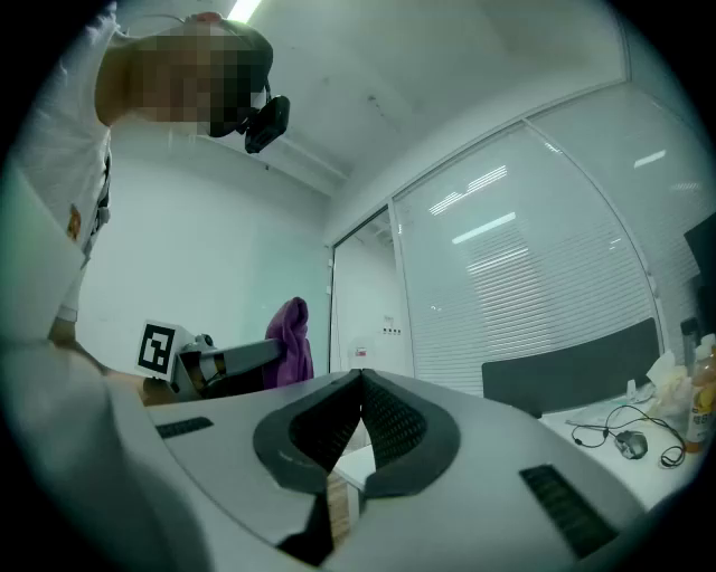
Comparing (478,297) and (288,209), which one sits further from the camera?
(288,209)

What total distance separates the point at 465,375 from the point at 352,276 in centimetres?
190.3

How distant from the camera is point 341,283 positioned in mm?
2201

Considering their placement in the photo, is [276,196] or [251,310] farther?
[276,196]

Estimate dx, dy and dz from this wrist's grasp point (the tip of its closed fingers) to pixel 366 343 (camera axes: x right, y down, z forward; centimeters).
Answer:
(8.5, 71.1, 204.9)

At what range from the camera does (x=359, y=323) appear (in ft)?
7.282

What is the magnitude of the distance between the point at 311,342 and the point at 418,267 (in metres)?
1.197

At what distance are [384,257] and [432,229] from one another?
1.836 metres

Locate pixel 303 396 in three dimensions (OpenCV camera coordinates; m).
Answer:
(-0.030, 0.059, 0.078)

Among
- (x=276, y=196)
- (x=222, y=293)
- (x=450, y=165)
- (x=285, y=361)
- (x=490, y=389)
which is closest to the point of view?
(x=285, y=361)

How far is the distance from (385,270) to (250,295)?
203.4 cm

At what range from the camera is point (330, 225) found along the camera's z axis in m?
2.197

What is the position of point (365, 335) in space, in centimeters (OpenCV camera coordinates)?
(6.4, 66.8, 219.4)

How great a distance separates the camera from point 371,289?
251.7 centimetres

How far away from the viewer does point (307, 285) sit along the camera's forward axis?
1.735 meters

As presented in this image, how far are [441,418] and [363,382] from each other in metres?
0.061

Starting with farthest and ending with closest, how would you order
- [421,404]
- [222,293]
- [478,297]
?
[222,293] > [478,297] > [421,404]

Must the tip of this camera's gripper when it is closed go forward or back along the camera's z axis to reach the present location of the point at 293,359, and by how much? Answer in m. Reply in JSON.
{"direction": "forward", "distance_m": 0.078}

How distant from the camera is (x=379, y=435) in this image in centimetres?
8.2

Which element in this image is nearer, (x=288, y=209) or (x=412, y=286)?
(x=412, y=286)

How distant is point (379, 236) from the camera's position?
303.0cm

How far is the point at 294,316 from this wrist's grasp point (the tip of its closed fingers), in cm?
11.6

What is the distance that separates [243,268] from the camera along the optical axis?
1.420 metres

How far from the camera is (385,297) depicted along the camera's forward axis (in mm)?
2632

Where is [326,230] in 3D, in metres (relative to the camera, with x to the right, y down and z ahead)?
(-0.475, -0.762, 2.244)

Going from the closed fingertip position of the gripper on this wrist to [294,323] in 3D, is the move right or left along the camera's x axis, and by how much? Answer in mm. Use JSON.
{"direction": "left", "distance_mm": 73}

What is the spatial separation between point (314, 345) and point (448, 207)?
5.335 ft
